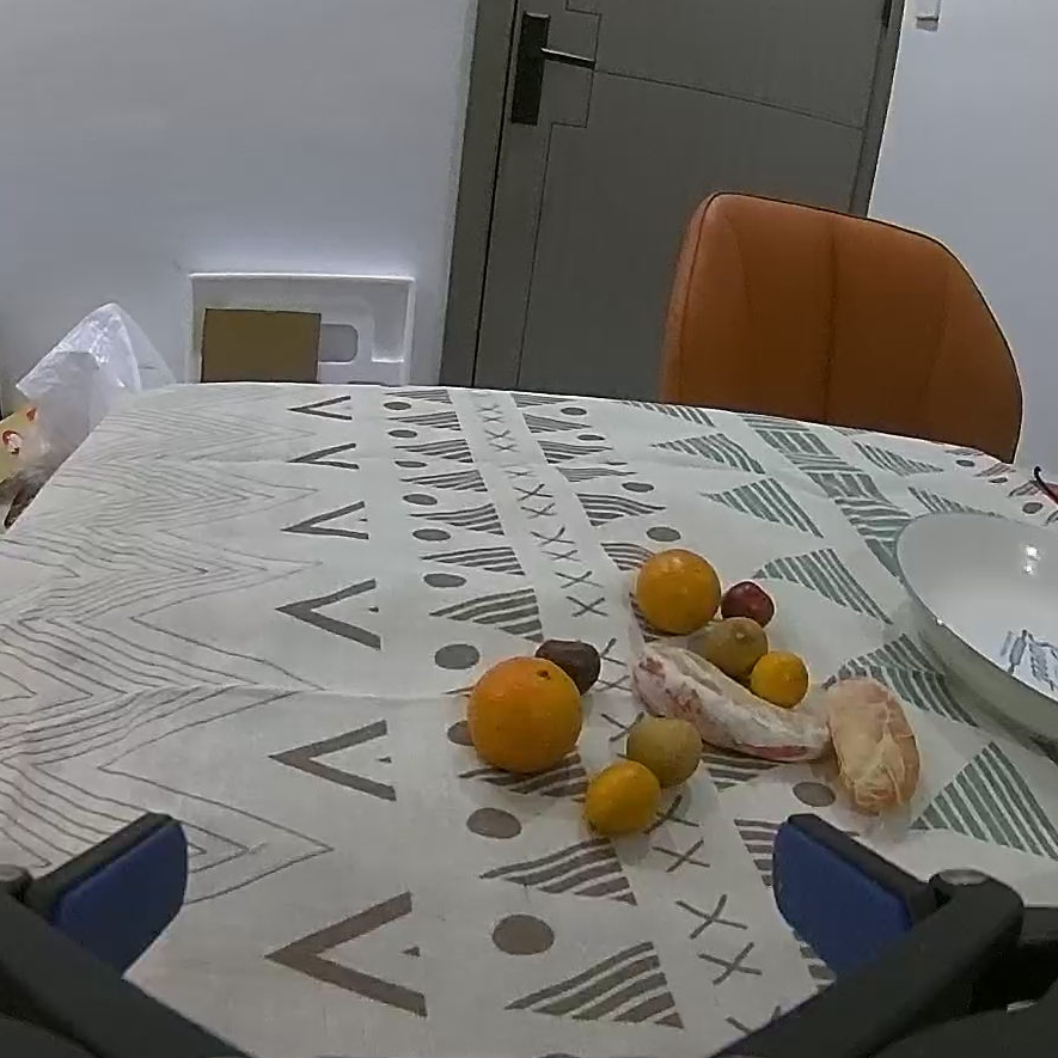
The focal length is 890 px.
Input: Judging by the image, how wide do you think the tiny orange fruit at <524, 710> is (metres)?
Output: 0.041 metres
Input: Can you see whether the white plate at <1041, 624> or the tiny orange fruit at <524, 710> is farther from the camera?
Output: the white plate
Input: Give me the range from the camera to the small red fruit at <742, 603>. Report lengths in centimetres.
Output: 40.6 centimetres
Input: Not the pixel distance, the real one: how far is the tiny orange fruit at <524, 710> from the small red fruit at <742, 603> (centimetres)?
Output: 15.0 centimetres
